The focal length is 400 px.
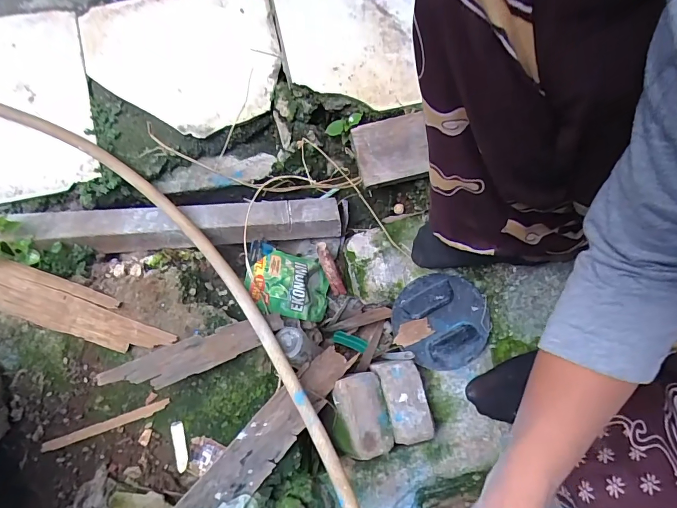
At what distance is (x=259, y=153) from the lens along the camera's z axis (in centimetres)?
63.2

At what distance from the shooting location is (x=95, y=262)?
591mm

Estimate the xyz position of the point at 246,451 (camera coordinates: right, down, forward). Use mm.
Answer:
(-118, 253, 511)

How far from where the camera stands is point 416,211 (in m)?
0.626

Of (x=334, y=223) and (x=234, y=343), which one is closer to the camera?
(x=234, y=343)

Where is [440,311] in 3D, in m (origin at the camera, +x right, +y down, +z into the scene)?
(0.151, 0.085, 0.594)

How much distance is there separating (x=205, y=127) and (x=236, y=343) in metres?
0.322

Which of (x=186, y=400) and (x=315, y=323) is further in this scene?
(x=315, y=323)

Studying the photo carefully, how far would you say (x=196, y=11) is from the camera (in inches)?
24.71

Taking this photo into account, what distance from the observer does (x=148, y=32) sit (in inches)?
24.62

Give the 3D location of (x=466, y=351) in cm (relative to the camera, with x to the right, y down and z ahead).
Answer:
(18.6, 14.3, 58.2)

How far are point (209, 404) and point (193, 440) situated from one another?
0.045 m

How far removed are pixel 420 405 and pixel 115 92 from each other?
644 millimetres

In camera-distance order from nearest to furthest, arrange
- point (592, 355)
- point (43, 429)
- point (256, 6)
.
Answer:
1. point (592, 355)
2. point (43, 429)
3. point (256, 6)

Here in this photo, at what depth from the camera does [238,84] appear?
23.24 inches

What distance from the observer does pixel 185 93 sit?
0.613m

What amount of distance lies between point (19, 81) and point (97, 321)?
1.284ft

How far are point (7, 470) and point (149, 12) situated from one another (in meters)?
0.659

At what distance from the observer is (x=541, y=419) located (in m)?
0.304

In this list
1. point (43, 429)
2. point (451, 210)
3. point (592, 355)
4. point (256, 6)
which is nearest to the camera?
point (592, 355)

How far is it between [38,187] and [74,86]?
0.162m

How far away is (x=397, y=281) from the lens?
60.6 centimetres

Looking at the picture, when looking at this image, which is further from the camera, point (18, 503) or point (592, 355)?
point (18, 503)
